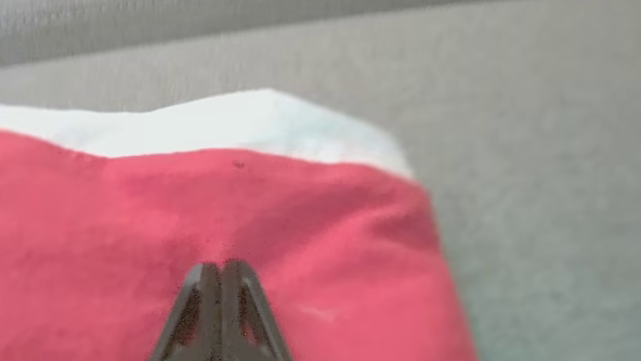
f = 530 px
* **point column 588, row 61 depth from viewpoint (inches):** 9
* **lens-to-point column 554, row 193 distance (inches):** 7
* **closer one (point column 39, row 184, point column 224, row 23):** point column 39, row 184
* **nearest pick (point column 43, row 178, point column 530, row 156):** point column 43, row 178
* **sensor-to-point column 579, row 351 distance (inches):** 5
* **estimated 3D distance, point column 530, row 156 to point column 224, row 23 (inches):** 10
